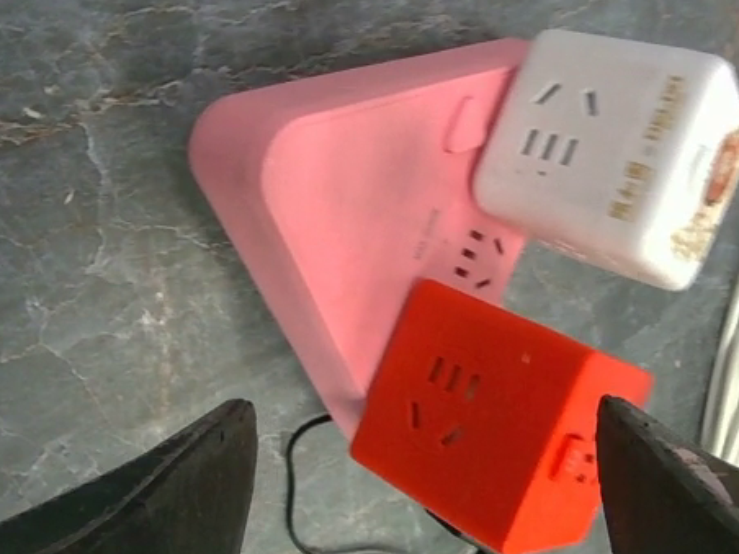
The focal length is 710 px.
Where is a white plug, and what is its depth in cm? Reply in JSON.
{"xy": [622, 139], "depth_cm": 18.2}
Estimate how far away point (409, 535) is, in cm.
30.8
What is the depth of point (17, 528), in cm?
8.3
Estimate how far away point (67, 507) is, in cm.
8.9
